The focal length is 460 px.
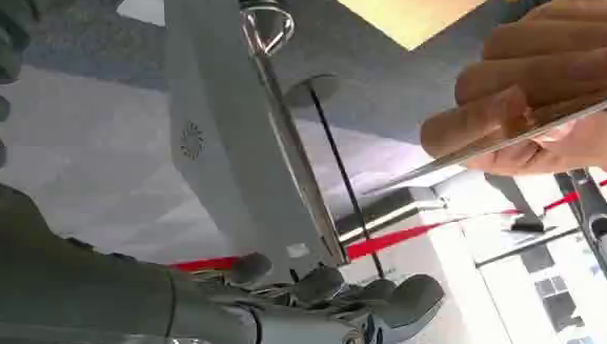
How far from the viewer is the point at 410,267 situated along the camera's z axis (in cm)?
526.3

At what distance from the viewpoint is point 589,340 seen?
486.8cm

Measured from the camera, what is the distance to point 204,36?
3.918 ft

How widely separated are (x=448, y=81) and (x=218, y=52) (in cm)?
204.2

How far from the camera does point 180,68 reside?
1182 mm

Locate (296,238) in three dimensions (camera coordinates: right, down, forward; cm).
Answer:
(-1.7, 15.6, 106.4)

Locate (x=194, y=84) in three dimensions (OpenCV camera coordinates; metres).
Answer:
(-0.273, -0.218, 1.147)

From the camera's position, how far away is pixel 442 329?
5127mm

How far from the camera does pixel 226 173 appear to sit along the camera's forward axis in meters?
1.061

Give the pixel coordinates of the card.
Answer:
(555, 121)

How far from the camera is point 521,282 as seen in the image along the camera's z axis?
5356 millimetres

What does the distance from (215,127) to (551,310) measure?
5.348 m

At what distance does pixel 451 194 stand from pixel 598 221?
4276 mm

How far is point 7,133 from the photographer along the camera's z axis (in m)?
1.750
